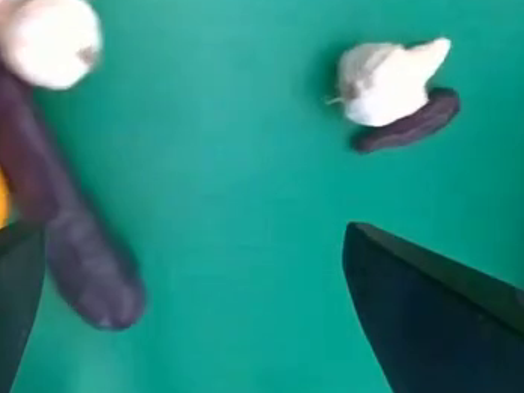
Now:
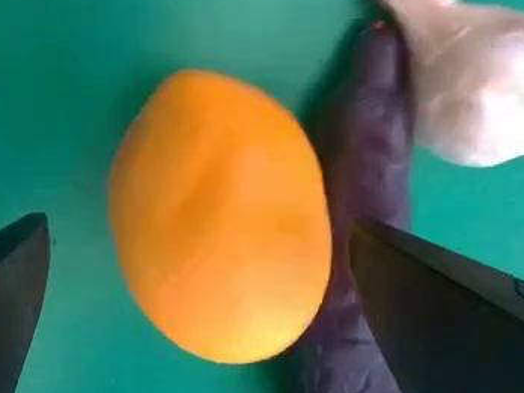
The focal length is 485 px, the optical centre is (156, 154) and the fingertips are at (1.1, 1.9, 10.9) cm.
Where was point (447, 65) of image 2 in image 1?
[5, 41]
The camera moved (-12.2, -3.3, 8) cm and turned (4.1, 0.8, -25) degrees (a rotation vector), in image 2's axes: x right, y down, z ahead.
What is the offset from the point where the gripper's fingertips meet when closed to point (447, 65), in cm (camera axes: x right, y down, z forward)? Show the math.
Same point in image 1: (5, 41)
Lens distortion: small
With the camera's turn undone = (5, 41) rotated by (-4.1, -0.8, 25) degrees = (54, 22)
Disparity in x = 54 - 447 = -393 px
Pixels from centre = 54 - 156 = -102 px
Depth = (focal length * move right - pixels from centre * move ahead) / disparity = (485 * (-12.2) - (-102) * 8) / (-393) = (-5917 - (-816)) / (-393) = -5101 / (-393) = 13.0 cm
Right of the camera = (x - centre x) * depth / focal length = (447 - 156) * 13.0 / 485 = 7.8 cm
Down from the camera = (y - centre y) * depth / focal length = (65 - 154) * 13.0 / 485 = -2.4 cm
Offset = (right, down, depth) - fingertips = (7.8, -2.4, 13.0) - (1.1, 1.9, 10.9) = (6.7, -4.3, 2.1) cm
Between the fingers? no
